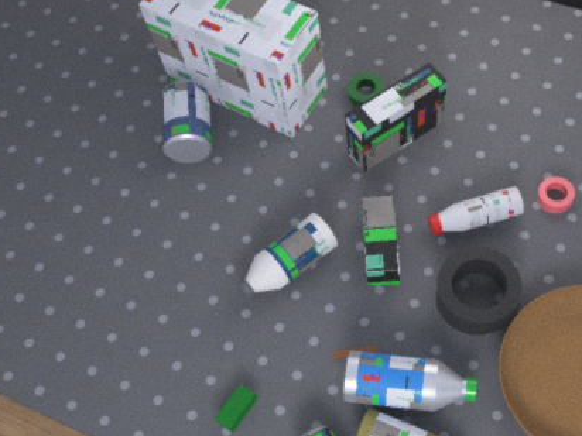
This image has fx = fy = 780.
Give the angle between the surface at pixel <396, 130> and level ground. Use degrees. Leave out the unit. 90
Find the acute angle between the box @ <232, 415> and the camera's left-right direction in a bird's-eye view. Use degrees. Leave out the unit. 54
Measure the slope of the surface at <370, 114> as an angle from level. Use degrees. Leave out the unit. 0
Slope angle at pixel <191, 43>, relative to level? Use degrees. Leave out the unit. 90
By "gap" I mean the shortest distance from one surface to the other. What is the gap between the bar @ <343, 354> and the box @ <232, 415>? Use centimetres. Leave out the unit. 11.6
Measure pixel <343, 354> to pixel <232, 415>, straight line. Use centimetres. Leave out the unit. 17.4
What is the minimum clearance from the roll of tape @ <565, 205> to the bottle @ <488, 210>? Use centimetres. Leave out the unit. 3.4
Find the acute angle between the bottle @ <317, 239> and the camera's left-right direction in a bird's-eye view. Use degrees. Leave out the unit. 38
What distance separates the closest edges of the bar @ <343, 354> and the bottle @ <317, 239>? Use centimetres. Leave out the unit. 11.8
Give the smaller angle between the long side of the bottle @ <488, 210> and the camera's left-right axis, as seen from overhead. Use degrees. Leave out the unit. 15
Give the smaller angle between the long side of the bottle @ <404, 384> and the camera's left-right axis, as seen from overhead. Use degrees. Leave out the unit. 9
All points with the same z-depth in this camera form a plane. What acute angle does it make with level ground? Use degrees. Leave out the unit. 30
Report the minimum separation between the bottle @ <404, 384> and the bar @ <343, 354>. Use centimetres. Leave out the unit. 1.5
